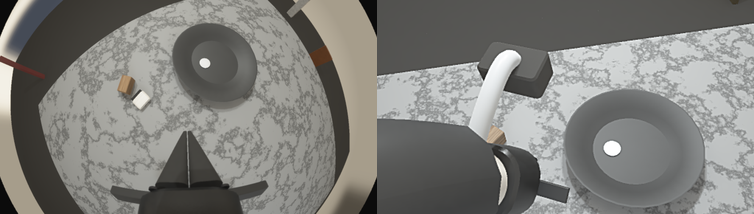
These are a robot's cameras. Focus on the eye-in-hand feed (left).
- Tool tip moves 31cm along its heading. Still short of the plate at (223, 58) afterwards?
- No
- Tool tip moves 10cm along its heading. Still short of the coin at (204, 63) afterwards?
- Yes
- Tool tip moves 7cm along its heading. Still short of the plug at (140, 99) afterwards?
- Yes
